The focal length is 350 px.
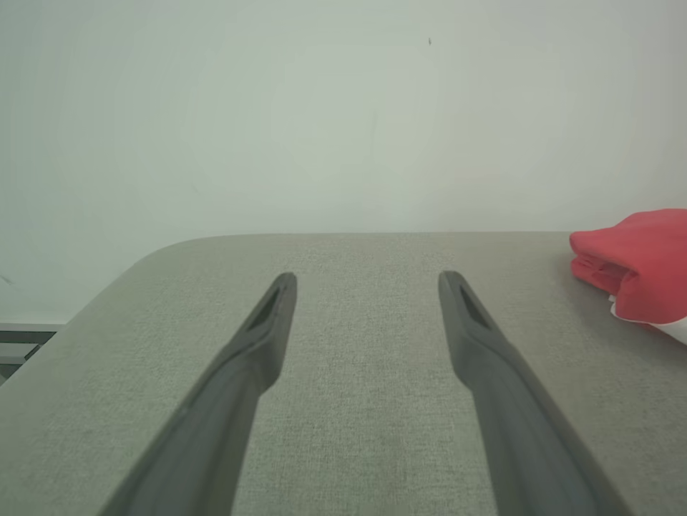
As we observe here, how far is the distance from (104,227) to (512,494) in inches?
31.16

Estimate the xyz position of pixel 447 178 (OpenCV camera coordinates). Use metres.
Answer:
(0.182, -0.140, 0.608)

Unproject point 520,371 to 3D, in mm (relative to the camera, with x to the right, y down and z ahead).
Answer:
(38, 24, 71)

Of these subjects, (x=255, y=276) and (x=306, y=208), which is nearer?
(x=255, y=276)

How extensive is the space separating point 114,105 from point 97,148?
8.4 centimetres

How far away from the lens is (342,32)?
529 millimetres

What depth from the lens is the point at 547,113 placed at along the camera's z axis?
1.824 ft

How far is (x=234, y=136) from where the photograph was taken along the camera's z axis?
598 mm

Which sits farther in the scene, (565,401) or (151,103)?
(151,103)

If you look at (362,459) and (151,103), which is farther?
(151,103)

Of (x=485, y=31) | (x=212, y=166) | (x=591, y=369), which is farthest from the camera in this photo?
(x=212, y=166)

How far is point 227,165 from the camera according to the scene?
61.7 cm

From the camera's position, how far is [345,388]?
24.1cm

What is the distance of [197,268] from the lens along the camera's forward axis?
1.391ft

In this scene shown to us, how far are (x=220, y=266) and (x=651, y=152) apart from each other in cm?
72.6

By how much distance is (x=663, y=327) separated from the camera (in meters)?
0.225

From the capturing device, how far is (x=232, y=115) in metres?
0.584

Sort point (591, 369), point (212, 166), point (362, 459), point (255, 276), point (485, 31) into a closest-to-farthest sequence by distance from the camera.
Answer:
point (362, 459) → point (591, 369) → point (255, 276) → point (485, 31) → point (212, 166)

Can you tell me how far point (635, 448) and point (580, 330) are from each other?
0.339 feet

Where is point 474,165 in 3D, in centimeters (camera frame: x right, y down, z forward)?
(22.5, -16.0, 59.6)

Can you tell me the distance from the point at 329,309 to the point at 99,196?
56.9 centimetres

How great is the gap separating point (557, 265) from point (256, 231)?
19.68 inches

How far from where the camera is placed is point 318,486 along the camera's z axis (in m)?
0.190
